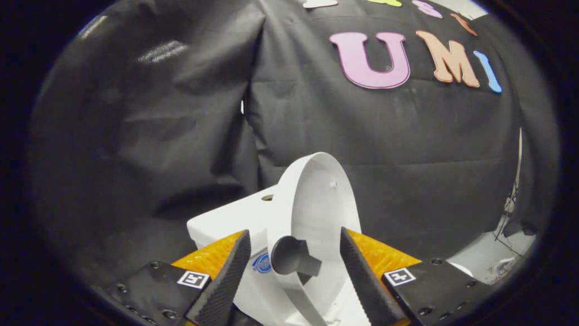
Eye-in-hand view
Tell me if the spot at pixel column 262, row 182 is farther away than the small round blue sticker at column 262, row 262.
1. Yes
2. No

1.

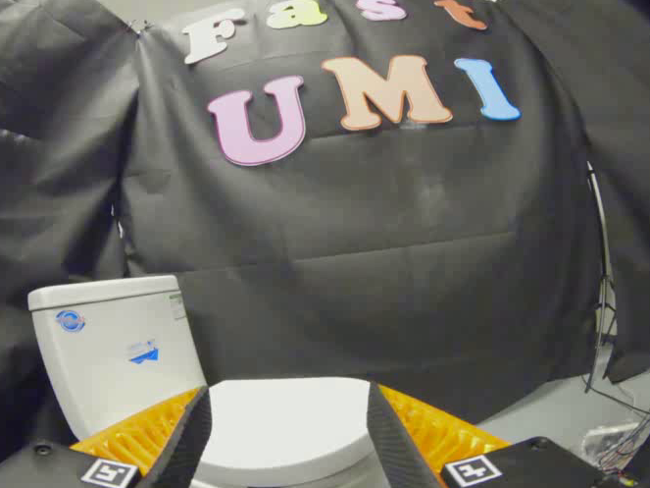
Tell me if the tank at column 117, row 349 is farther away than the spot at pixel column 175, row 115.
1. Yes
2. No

2.

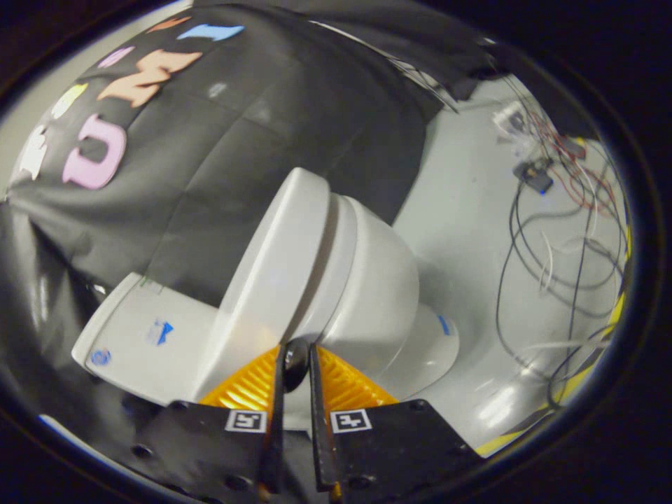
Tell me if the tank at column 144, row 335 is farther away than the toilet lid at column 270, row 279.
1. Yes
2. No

1.

